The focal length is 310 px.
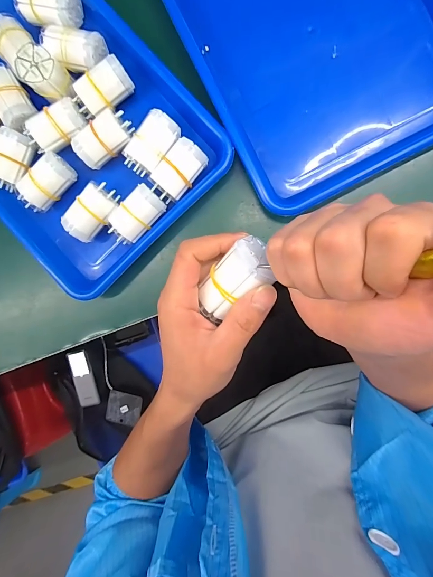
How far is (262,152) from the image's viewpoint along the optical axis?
34.3 cm

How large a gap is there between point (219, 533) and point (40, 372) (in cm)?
69.9

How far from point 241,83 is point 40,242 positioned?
29.1cm

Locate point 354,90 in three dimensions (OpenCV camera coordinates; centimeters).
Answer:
(14.6, -21.1, 32.9)

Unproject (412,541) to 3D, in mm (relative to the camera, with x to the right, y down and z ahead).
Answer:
(139, 179, 222)

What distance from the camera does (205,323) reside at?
0.225m

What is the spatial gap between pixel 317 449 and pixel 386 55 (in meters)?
0.416

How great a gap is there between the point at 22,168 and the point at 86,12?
0.622ft

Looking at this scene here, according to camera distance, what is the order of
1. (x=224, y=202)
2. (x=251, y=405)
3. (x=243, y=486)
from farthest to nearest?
1. (x=251, y=405)
2. (x=224, y=202)
3. (x=243, y=486)

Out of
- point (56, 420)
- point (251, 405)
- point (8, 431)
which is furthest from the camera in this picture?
point (56, 420)

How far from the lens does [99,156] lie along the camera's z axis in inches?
13.18

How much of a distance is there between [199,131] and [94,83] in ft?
0.377

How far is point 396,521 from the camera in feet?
0.779

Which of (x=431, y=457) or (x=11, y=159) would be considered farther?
(x=11, y=159)

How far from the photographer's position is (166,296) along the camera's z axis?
22.1cm

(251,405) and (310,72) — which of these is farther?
(251,405)

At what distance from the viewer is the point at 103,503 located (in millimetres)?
342

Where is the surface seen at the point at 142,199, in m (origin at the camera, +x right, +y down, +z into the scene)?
(-0.077, -0.092, 0.323)

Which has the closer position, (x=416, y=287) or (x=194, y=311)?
(x=416, y=287)

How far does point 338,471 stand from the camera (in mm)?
303

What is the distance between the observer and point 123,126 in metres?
0.333

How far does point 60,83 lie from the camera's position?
326 mm

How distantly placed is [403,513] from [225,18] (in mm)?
496
